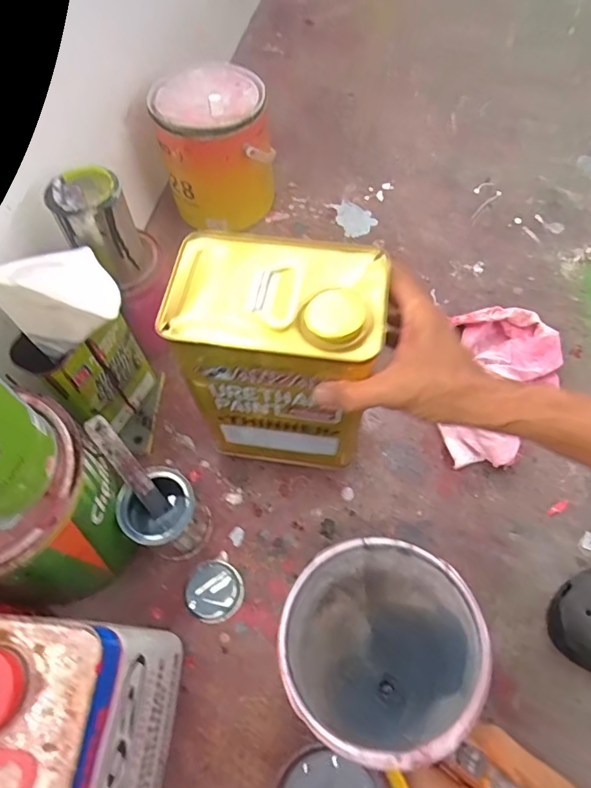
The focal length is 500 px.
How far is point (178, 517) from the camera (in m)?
0.500
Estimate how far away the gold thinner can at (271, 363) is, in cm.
46.3
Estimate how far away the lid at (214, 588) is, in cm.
54.3
